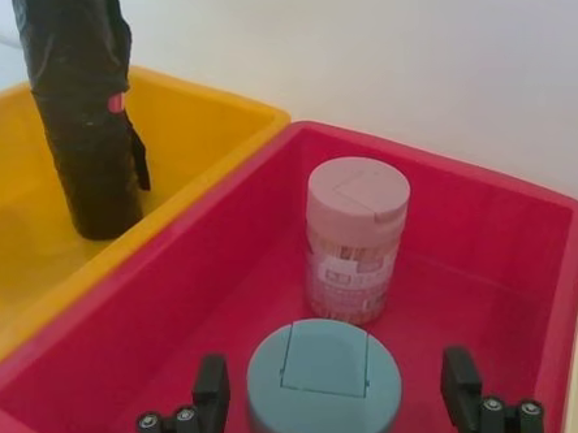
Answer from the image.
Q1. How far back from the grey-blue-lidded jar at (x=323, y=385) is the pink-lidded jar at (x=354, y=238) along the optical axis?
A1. Around 3.3 inches.

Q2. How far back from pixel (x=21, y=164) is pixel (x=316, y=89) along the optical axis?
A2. Around 2.2 inches.

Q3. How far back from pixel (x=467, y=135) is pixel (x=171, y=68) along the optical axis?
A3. Around 4.7 inches.

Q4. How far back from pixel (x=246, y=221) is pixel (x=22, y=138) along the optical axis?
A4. Around 2.7 inches.

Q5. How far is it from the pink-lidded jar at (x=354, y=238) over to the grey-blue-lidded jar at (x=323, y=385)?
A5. Around 3.8 inches.

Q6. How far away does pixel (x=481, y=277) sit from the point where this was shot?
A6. Around 12.3 inches.

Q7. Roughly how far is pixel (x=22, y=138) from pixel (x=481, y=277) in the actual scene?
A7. Around 12.4 inches.

